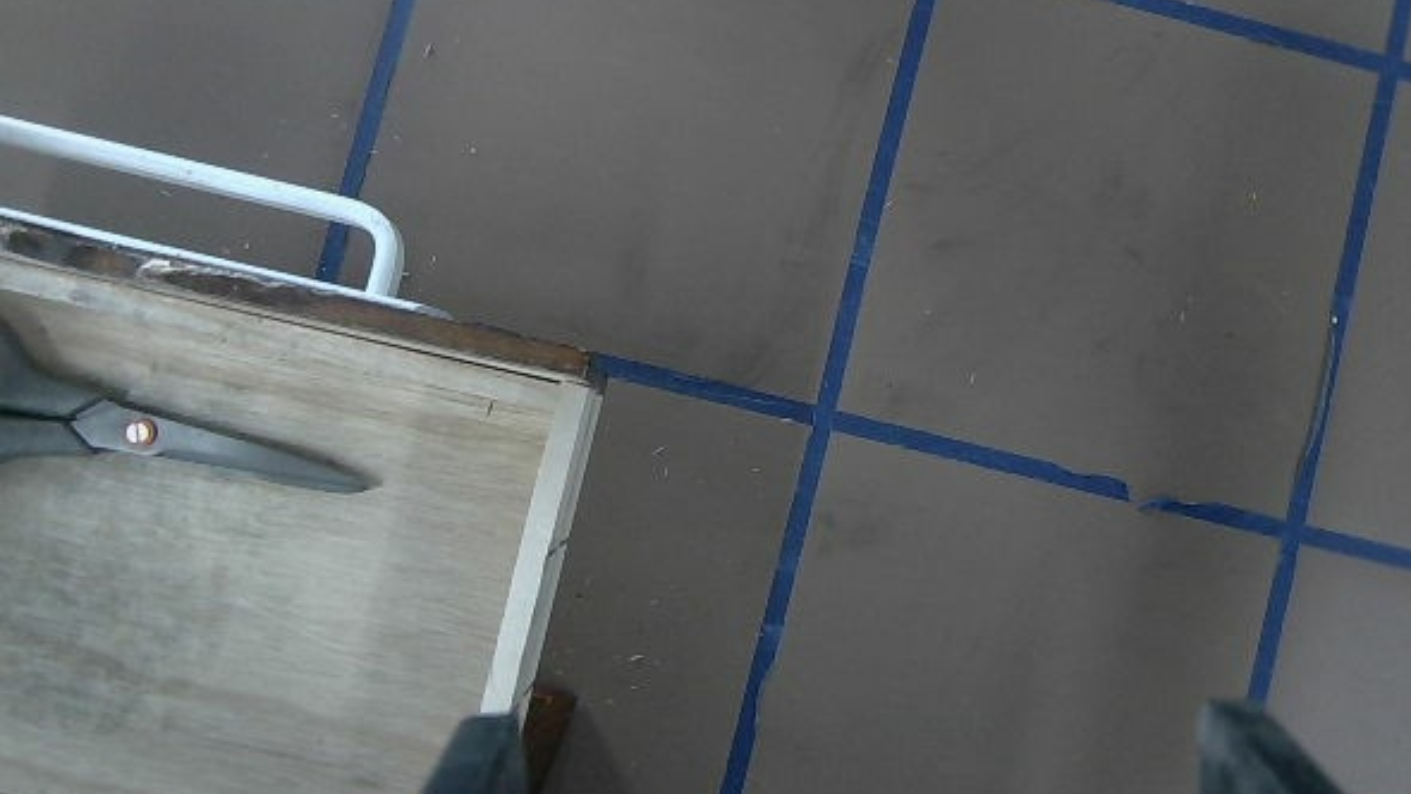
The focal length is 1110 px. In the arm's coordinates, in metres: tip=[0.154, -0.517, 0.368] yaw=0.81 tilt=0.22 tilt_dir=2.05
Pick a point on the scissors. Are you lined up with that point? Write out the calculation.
Scissors: at (51, 414)
Where the gripper would land: (750, 534)
Gap right in the image ≈ -0.250 m
Gap up in the image ≈ 0.059 m
Image right, in the arm's axes = (cos(yaw), sin(yaw)) = (cos(0.81), sin(0.81)) = (0.689, 0.724)
Image up, in the arm's axes = (-sin(yaw), cos(yaw)) = (-0.724, 0.689)
Move = gap right * image right + gap up * image up = -0.250 * (0.689, 0.724) + 0.059 * (-0.724, 0.689) = (-0.215, -0.140) m
Target = tip + move = (0.154, -0.517) + (-0.215, -0.140) = (-0.061, -0.657) m
Distance to move = sqrt((-0.215)^2 + (-0.140)^2) = 0.257 m
Lined up (within 0.02 m)? 0.257 >= 0.02, so no
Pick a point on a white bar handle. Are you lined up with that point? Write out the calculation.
White bar handle: at (65, 144)
Where the gripper would land: (750, 534)
Gap right in the image ≈ -0.233 m
Gap up in the image ≈ 0.148 m
Image right, in the arm's axes = (cos(yaw), sin(yaw)) = (cos(0.81), sin(0.81)) = (0.689, 0.724)
Image up, in the arm's axes = (-sin(yaw), cos(yaw)) = (-0.724, 0.689)
Move = gap right * image right + gap up * image up = -0.233 * (0.689, 0.724) + 0.148 * (-0.724, 0.689) = (-0.268, -0.067) m
Target = tip + move = (0.154, -0.517) + (-0.268, -0.067) = (-0.114, -0.584) m
Distance to move = sqrt((-0.268)^2 + (-0.067)^2) = 0.276 m
Lined up (within 0.02 m)? 0.276 >= 0.02, so no
